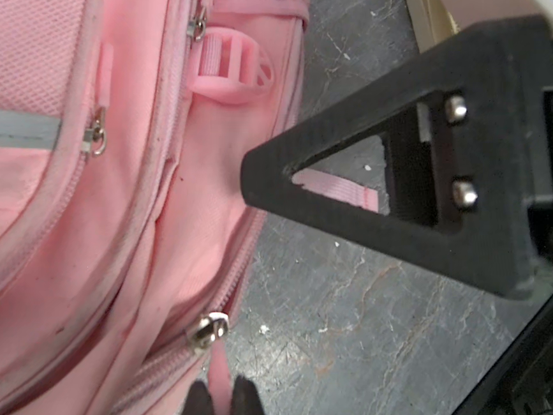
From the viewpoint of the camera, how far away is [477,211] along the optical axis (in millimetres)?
118

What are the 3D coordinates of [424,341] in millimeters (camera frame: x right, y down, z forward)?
(96, 81, 312)

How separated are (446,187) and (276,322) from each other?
0.510ft

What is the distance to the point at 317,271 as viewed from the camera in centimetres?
27.6

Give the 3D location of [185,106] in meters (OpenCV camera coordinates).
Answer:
(-0.038, -0.039, 0.169)

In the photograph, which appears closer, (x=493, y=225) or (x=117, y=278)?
(x=493, y=225)

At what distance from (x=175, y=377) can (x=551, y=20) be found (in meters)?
0.158

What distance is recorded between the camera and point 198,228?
0.160m

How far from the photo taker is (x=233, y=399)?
0.089 m

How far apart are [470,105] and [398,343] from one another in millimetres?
213

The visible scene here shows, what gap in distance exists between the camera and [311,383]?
0.265m

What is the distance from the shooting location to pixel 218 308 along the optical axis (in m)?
0.161

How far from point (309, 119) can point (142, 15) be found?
84mm

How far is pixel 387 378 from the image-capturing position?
11.50 inches

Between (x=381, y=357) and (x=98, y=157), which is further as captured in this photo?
(x=381, y=357)

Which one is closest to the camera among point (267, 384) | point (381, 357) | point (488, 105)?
point (488, 105)

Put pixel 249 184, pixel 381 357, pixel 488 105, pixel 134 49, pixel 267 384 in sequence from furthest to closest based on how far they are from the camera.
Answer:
1. pixel 381 357
2. pixel 267 384
3. pixel 134 49
4. pixel 249 184
5. pixel 488 105

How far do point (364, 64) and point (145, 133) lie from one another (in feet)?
0.707

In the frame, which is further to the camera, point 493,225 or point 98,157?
point 98,157

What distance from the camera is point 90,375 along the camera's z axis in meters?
0.134

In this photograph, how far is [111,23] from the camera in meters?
0.158

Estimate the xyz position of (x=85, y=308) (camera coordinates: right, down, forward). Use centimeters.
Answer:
(-6.2, 3.0, 13.5)
